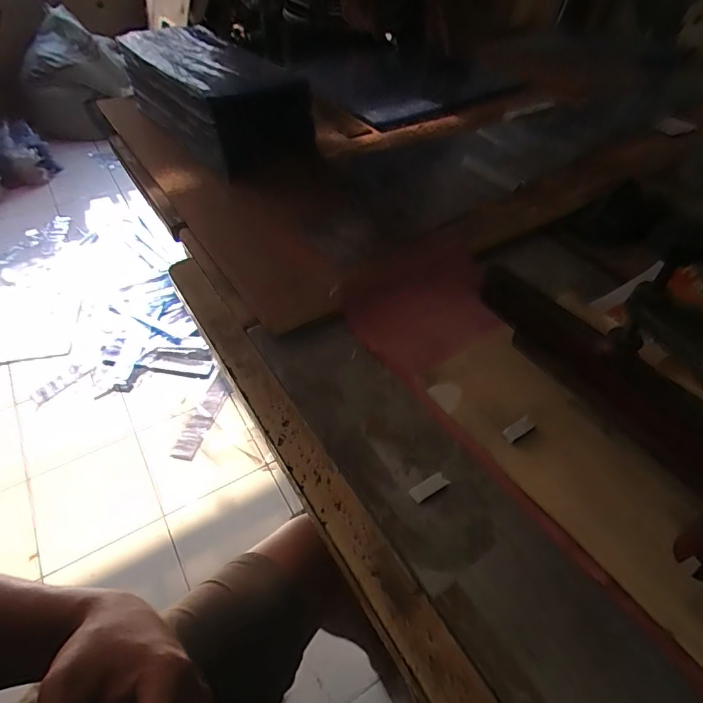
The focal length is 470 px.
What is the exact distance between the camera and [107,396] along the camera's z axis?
157.6 cm

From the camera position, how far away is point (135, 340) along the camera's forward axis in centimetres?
169.7

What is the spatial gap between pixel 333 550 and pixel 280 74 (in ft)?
2.29

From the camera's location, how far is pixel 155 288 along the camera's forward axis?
6.132 ft

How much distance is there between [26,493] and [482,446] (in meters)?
1.47

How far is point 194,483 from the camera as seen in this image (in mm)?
1365

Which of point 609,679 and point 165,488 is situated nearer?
point 609,679

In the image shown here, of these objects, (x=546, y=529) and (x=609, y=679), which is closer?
(x=609, y=679)

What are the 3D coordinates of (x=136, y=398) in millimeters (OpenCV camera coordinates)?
(-720, 156, 1566)

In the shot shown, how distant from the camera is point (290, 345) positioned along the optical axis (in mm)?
464

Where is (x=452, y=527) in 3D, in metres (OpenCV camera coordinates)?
(0.076, 0.131, 0.348)

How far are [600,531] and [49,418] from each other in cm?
173.8

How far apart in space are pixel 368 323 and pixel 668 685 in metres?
0.34

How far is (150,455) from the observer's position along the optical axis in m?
1.41

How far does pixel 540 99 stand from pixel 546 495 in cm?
81.0

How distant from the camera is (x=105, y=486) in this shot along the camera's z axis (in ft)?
4.49

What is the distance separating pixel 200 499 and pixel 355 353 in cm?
107.0

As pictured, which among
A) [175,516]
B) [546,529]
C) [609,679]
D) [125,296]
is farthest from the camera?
[125,296]

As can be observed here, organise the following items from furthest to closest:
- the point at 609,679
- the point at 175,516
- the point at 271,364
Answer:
the point at 175,516 > the point at 271,364 > the point at 609,679

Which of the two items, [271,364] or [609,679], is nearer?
[609,679]

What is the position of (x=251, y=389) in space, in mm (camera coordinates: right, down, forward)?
(-95, 36, 445)

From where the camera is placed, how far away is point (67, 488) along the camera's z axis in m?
1.36

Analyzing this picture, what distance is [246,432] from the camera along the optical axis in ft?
4.79
